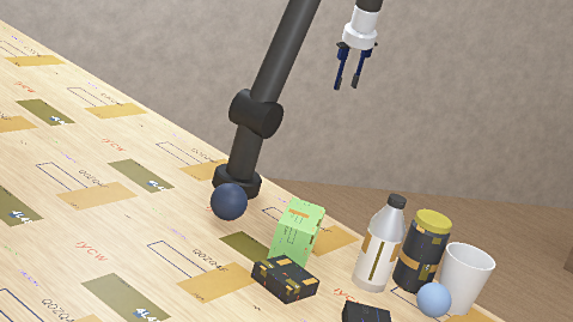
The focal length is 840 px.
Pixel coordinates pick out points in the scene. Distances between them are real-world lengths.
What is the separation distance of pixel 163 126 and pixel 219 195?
1.346ft

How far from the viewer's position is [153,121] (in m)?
1.840

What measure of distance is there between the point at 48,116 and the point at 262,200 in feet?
1.556

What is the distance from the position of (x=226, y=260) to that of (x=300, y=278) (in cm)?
13.0

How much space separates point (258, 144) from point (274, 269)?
0.319 m

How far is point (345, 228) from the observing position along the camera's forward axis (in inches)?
63.57

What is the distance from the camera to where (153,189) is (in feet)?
5.048

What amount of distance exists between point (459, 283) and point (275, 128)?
1.457 ft

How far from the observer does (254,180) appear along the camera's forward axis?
5.293 ft

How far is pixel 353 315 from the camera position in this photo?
127.8 cm

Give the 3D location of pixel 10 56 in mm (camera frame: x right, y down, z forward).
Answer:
(-646, -243, 1960)

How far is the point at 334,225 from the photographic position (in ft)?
5.286

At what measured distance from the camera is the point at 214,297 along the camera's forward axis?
126.9 centimetres

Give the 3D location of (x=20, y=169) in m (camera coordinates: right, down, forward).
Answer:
(-0.462, 0.014, 1.469)

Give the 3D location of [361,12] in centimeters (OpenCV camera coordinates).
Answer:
(15.6, -30.7, 173.1)

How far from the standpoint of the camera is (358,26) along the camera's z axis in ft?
5.742

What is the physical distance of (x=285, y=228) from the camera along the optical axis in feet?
4.575
